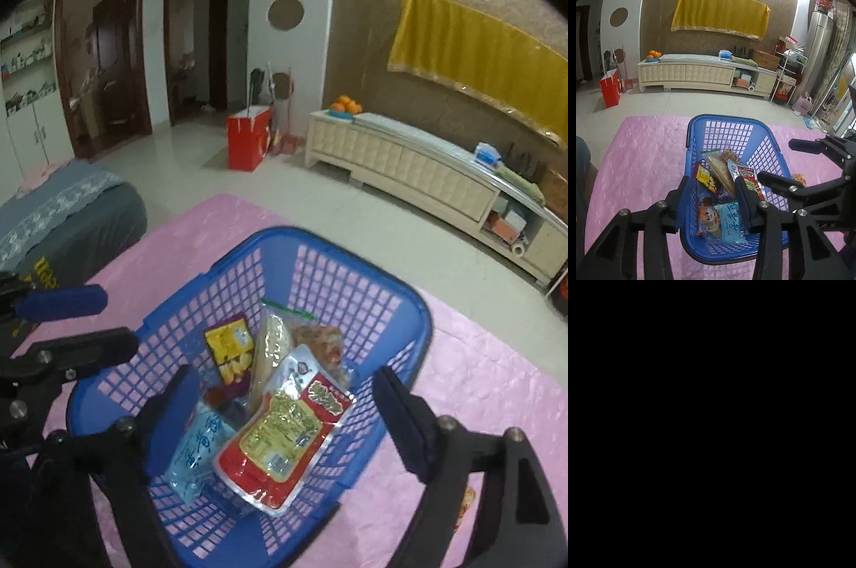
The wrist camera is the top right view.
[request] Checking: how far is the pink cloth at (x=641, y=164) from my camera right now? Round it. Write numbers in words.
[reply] thirty-one centimetres
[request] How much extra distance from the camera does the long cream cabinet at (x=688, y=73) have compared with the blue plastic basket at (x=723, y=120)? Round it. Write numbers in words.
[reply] one hundred six centimetres
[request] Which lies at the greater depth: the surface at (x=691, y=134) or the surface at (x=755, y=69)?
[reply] the surface at (x=755, y=69)
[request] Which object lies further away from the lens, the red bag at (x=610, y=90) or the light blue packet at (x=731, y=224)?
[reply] the red bag
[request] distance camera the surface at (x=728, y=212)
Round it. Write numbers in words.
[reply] twenty centimetres
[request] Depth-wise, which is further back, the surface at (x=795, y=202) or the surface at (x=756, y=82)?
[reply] the surface at (x=756, y=82)
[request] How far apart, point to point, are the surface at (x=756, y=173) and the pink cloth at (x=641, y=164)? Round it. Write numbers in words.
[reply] thirty centimetres
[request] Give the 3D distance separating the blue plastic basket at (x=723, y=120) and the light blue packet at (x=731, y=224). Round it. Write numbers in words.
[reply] twenty-one centimetres
